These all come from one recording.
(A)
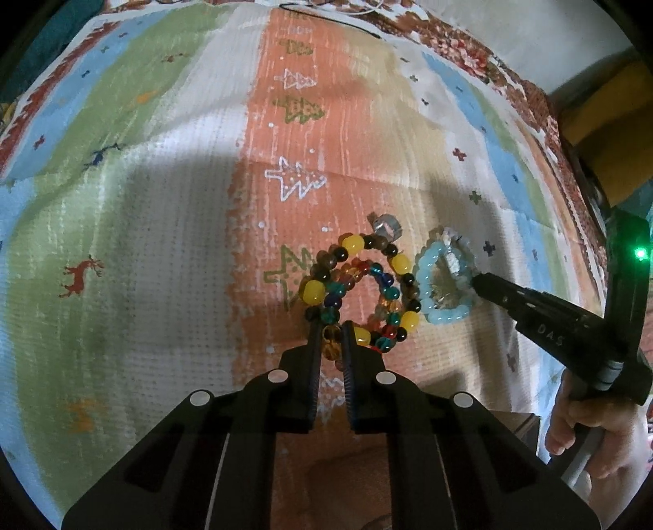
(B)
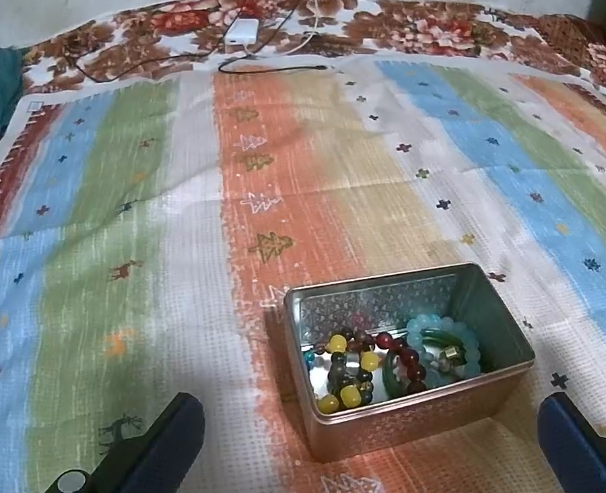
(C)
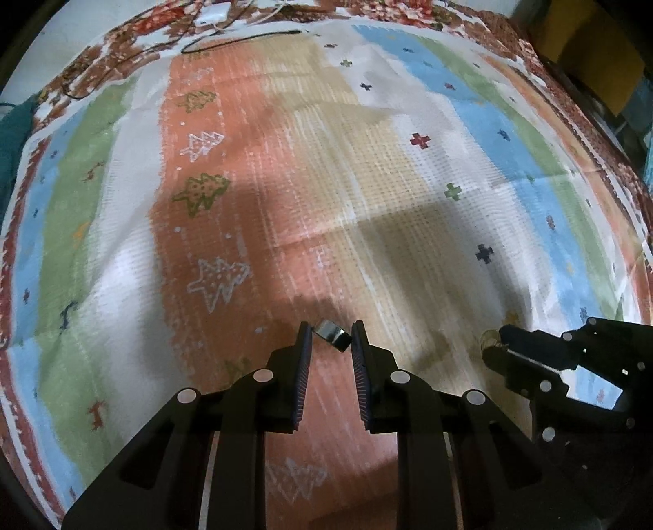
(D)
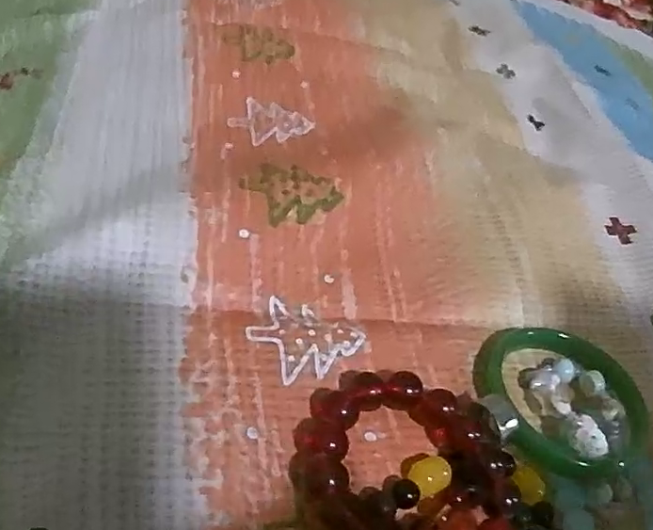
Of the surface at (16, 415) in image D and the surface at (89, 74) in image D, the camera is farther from the surface at (89, 74) in image D.
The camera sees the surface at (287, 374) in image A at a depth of 8cm.
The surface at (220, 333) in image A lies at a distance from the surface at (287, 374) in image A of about 6cm.
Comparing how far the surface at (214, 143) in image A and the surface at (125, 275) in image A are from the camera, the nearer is the surface at (125, 275) in image A.
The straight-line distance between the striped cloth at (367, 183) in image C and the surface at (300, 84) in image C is 16cm.
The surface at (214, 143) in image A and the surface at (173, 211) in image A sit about 6cm from each other.
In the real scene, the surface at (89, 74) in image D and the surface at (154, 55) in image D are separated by 4cm, point to point.
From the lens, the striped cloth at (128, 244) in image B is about 38cm away.
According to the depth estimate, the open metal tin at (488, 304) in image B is 26cm from the camera.
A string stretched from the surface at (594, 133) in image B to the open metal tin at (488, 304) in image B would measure 63cm.
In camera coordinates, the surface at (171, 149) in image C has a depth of 18cm.
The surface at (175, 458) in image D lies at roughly 16cm from the camera.
